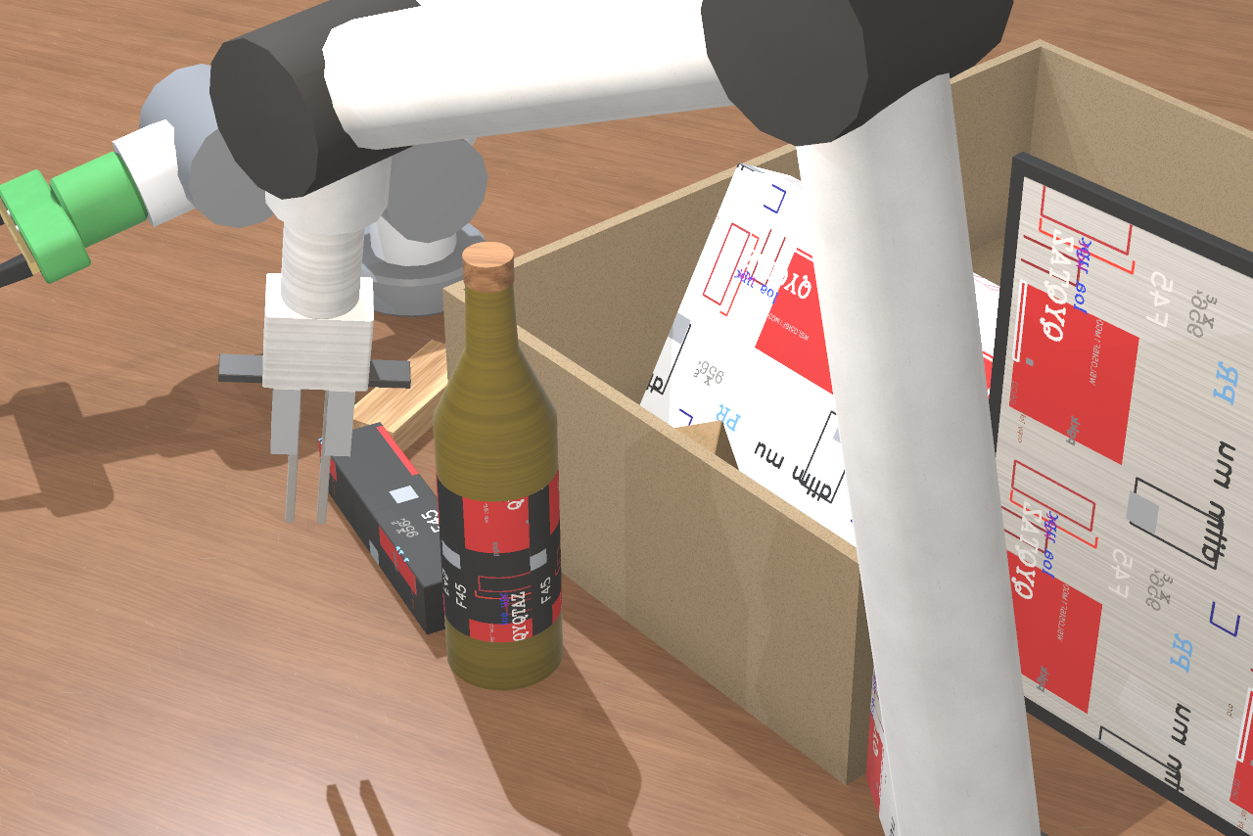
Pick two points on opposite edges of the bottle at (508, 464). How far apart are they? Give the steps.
Real size ≈ 7.4 cm
Edge pixels: (436, 469), (557, 462)
Apparent size = √((557 - 436)² + (469 - 462)²) = 121 px
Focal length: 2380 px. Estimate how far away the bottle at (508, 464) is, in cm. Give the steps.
Depth = focal length × real size / apparent size = 2380 × 7.4 / 121 = 145.6 cm
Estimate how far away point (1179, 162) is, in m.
1.850
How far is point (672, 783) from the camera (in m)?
1.456
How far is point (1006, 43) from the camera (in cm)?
231.6
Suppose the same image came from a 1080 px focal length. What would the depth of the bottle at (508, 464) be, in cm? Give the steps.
Depth = focal length × real size / apparent size = 1080 × 7.4 / 121 = 66.0 cm
